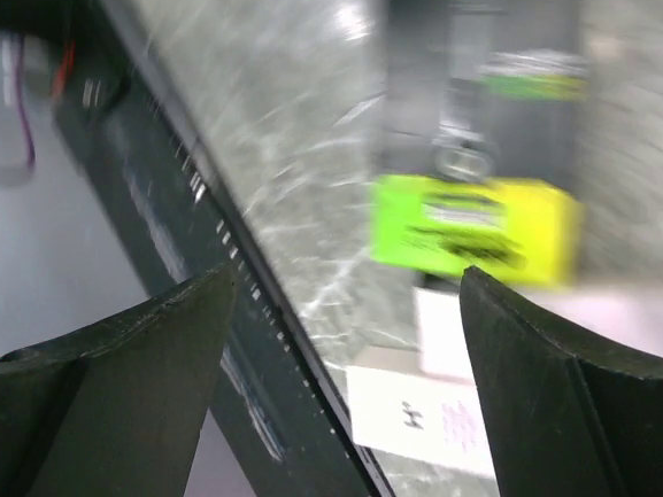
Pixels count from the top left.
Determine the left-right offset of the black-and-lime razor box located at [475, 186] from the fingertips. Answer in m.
Estimate: 0.060 m right.
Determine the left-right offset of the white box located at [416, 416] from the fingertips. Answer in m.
Estimate: 0.039 m right.
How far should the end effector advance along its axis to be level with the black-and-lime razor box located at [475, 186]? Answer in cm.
About 7.0 cm.
